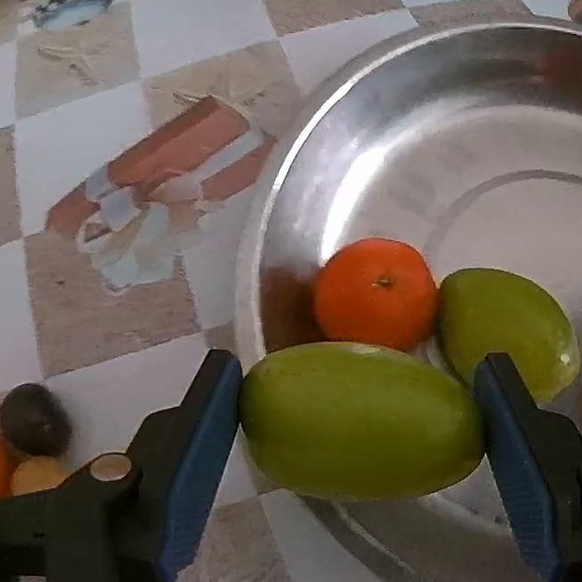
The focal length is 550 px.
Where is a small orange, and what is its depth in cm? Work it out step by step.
Pixel: (375, 291)
Opposite edges: (314, 283), (437, 301)
Apparent size = sqrt((437 - 314)^2 + (301 - 283)^2) = 124 px
True size: about 3.8 cm
Depth = focal length * true size / apparent size = 550 * 3.8 / 124 = 16.9 cm
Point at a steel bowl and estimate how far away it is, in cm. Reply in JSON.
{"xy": [509, 142], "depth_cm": 22.3}
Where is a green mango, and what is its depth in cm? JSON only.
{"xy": [340, 421], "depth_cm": 10.1}
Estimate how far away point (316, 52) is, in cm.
24.0
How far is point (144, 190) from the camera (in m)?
0.207
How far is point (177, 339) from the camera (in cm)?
18.3
